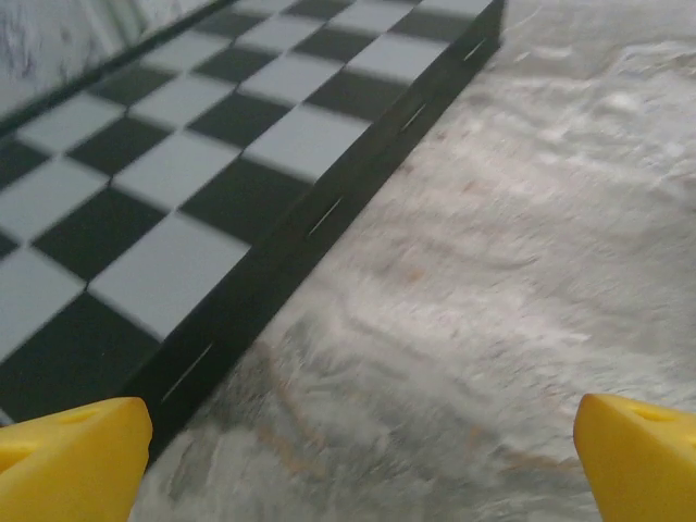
**Question:** Which of these is closer to the viewer: the spot at (513, 261) or the spot at (681, 349)?
**Answer:** spot at (681, 349)

**Question:** How much extra depth does the checkerboard @ (163, 185) have over the spot at (504, 378) in inches? Digits only.
**Answer:** 1

**Question:** Less than 3 inches from the camera: is that where the spot at (476, 388) is? (Y/N)
**Answer:** N

**Question:** camera to the spot at (45, 451) distance pls
(Unit: inches) Digits only.
**Answer:** 3

**Question:** How far back from the lens is the spot at (414, 169) in inches? Digits only.
**Answer:** 9

